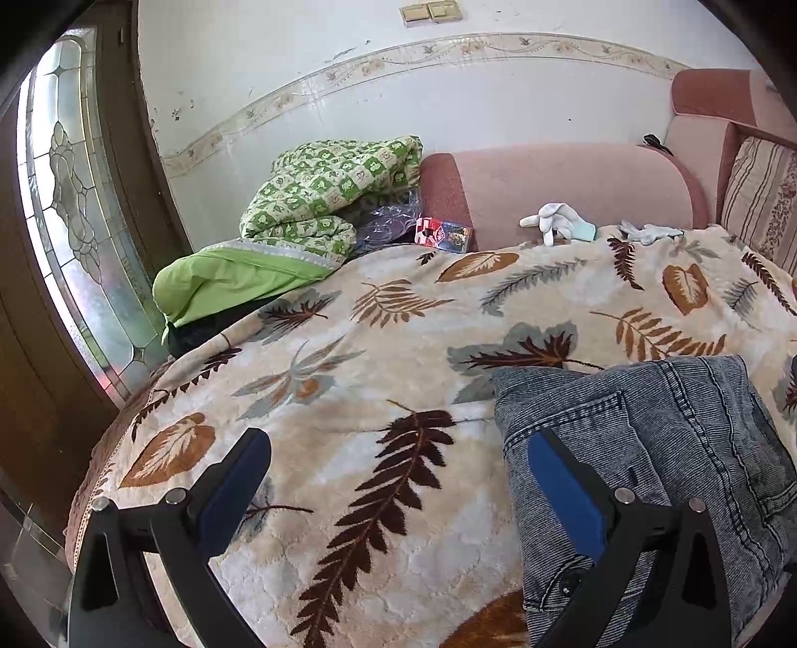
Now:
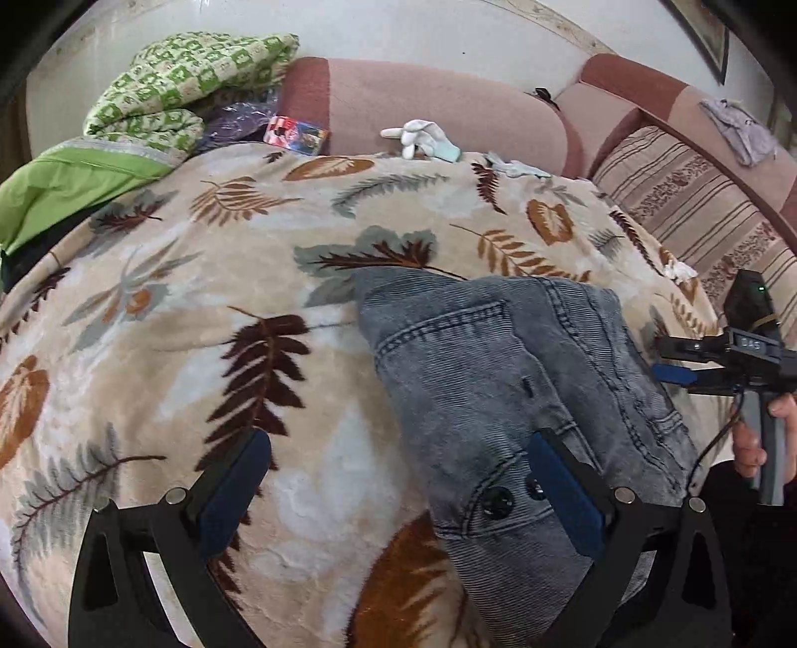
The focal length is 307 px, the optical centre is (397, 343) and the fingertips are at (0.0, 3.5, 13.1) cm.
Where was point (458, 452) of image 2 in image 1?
[552, 534]
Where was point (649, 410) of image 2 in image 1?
[763, 487]
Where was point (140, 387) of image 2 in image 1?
[302, 456]
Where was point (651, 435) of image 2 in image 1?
[758, 516]
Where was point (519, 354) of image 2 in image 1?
[630, 444]
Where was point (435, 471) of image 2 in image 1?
[530, 549]
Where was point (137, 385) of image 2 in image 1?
[299, 454]
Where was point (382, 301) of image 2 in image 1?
[514, 399]
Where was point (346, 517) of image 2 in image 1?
[451, 581]
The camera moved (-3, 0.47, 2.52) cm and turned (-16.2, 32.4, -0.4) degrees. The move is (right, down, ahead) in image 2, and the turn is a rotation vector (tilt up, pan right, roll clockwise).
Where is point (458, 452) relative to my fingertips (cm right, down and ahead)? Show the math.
Same point in image 1: (552, 534)
Lens distortion: too large to triangulate
Depth ~ 13.0 cm
Right of the camera ~ 2.7 cm
Down from the camera ~ 4.9 cm
From the fingertips = (right, down, depth) - fingertips = (2.7, 4.9, 13.0) - (0.0, 3.5, 13.1) = (2.7, 1.4, -0.1) cm
Between the fingers? maybe
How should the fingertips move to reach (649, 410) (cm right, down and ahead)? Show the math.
Same point in image 1: (763, 487)
Lens distortion: too large to triangulate
Depth ~ 15.3 cm
Right of the camera ~ 17.3 cm
Down from the camera ~ 4.6 cm
From the fingertips = (right, down, depth) - fingertips = (17.3, 4.6, 15.3) - (0.0, 3.5, 13.1) = (17.3, 1.1, 2.2) cm
Between the fingers? no
